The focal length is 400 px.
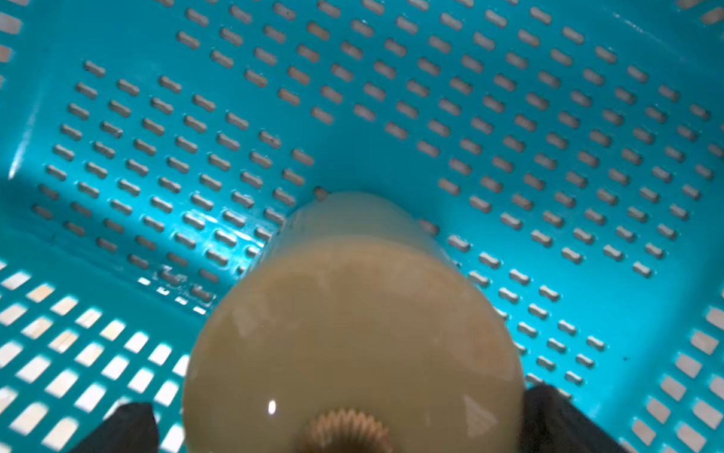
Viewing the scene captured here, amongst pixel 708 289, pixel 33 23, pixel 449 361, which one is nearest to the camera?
pixel 449 361

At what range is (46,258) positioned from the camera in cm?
16.1

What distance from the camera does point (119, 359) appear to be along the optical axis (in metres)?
0.153

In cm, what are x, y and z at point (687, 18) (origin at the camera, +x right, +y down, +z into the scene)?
(12.4, -7.5, 15.9)

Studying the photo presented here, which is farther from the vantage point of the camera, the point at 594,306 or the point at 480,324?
the point at 594,306

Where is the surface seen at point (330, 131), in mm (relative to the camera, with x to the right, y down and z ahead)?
(-14, -38, 167)

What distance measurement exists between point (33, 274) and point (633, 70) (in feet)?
0.838

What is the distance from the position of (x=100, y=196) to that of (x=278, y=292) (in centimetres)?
13.2

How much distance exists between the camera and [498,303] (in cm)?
18.5

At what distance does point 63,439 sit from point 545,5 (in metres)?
0.227

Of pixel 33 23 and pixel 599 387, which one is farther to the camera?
pixel 599 387

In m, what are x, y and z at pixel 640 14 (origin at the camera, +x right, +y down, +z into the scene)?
(0.109, -0.078, 0.162)

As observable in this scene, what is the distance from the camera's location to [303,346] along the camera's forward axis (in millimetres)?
81

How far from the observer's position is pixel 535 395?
0.097 meters

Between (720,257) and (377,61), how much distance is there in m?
0.163

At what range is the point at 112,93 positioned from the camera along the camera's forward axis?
15.9 centimetres

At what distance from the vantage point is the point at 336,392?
0.268 feet

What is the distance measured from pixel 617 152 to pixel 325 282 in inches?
5.96

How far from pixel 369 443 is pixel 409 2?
14.8 cm

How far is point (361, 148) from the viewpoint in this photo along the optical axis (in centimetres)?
17.0

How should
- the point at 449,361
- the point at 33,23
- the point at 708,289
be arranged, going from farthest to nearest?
the point at 708,289 > the point at 33,23 > the point at 449,361

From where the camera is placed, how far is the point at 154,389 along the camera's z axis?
0.153 meters

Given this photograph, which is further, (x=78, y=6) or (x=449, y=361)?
(x=78, y=6)
